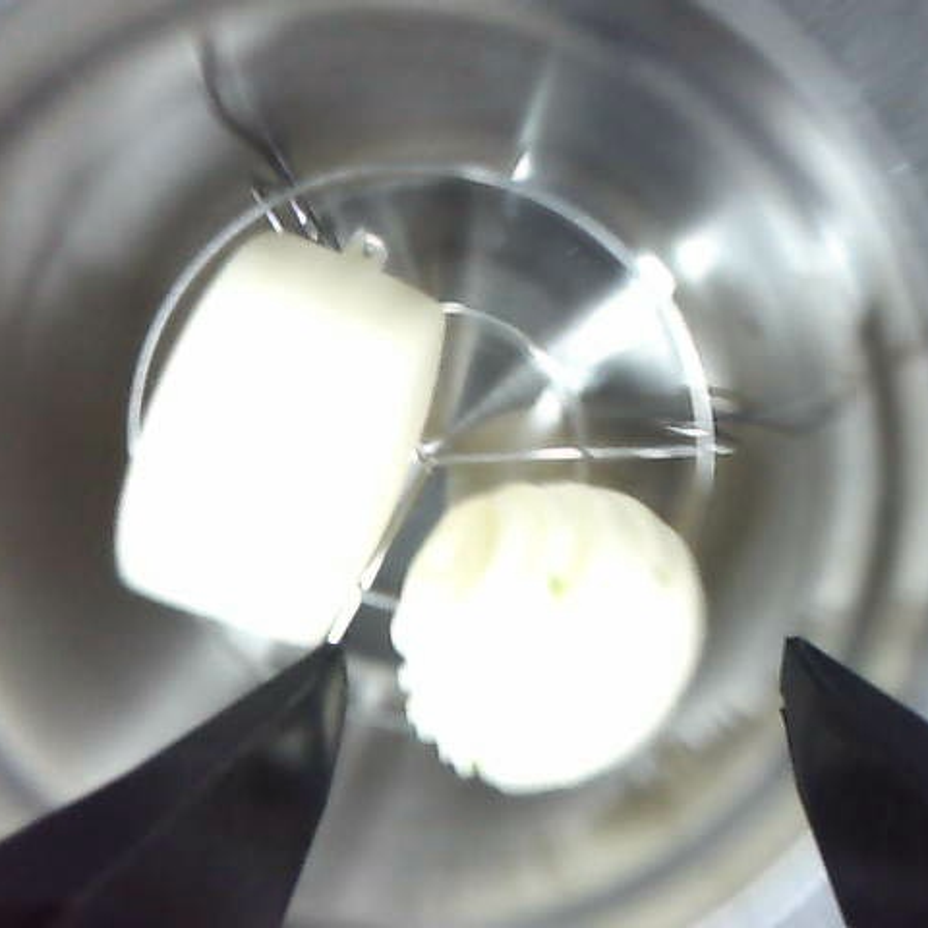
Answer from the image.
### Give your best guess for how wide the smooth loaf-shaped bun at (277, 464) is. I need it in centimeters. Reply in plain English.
roughly 4.0 centimetres

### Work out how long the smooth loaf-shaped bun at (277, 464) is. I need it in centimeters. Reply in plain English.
Estimated 6.4 centimetres.

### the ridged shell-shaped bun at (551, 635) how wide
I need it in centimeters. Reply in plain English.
About 5.2 centimetres, judging by the image.

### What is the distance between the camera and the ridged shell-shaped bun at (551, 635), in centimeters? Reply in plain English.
Close to 13.7 centimetres.

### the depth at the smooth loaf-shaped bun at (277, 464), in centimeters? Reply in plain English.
I'd estimate 13.2 centimetres.

